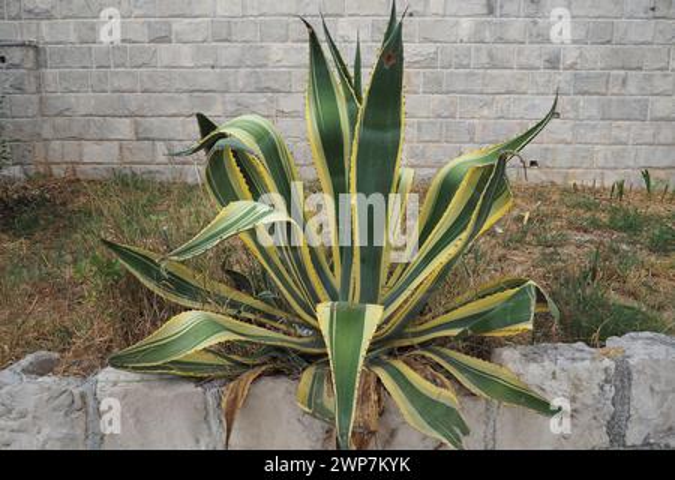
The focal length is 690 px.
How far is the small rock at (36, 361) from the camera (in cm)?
214.3
